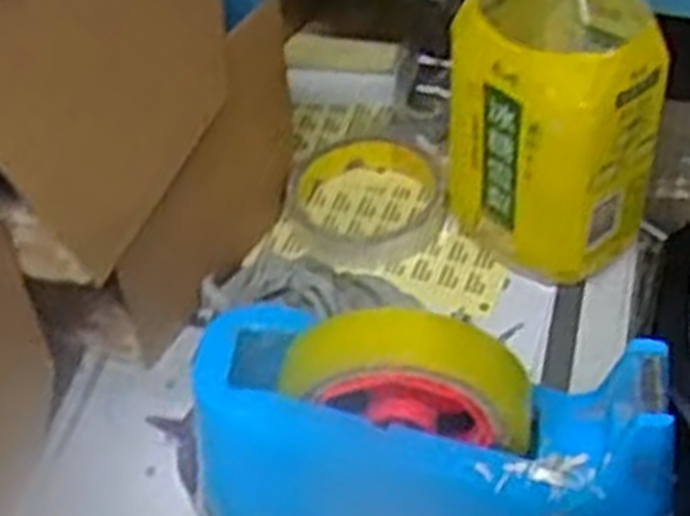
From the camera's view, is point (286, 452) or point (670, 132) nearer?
point (286, 452)

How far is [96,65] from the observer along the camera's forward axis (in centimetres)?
52.2

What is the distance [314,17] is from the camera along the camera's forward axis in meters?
0.771

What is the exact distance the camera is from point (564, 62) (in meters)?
0.516

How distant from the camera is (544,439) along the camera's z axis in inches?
18.09

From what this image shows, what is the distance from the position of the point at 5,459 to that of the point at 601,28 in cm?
35.4

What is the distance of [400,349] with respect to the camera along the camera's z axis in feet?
1.454

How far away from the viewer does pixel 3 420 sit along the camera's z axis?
1.723 feet

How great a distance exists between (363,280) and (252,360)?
0.147m

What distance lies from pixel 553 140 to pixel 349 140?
0.175 meters

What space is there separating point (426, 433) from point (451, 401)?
17mm

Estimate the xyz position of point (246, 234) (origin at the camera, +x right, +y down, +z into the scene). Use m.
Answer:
(-0.053, -0.012, 0.636)

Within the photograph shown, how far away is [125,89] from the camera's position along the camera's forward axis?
53.8cm

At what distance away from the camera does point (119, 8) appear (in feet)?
1.719

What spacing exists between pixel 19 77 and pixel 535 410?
247 mm

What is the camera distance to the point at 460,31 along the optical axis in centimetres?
56.9

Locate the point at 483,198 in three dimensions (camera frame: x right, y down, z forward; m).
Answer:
(0.073, -0.030, 0.606)

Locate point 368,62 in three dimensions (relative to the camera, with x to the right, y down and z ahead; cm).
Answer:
(1.5, -12.1, 73.6)

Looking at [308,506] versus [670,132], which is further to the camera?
[670,132]

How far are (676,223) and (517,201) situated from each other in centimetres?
15.9
